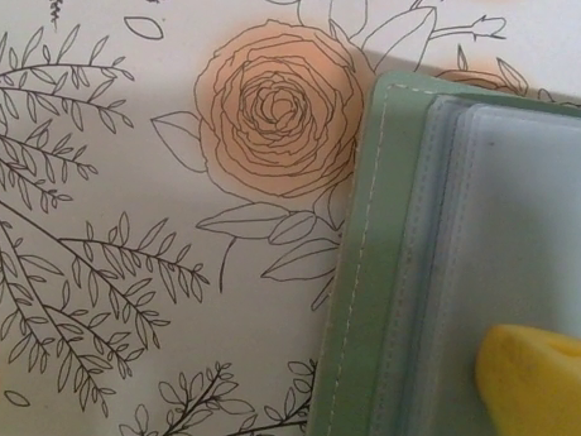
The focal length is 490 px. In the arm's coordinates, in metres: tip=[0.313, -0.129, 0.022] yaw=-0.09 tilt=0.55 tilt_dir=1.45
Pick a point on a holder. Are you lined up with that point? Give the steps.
Holder: at (365, 286)
Going straight down, the gripper lands at: (236, 339)
Gap right in the image ~ 0.025 m
Gap up in the image ~ 0.012 m
Image right, in the arm's axes = (cos(yaw), sin(yaw)) = (cos(-0.09), sin(-0.09)) = (0.996, -0.090)
Image up, in the arm's axes = (-sin(yaw), cos(yaw)) = (0.090, 0.996)
Move = gap right * image right + gap up * image up = 0.025 * (0.996, -0.090) + 0.012 * (0.090, 0.996) = (0.026, 0.010) m
Goal = tip + move = (0.313, -0.129) + (0.026, 0.010) = (0.339, -0.119) m
Length of the move = sqrt(0.026**2 + 0.010**2) = 0.028 m
Lined up (within 0.02 m)? 0.028 >= 0.02, so no
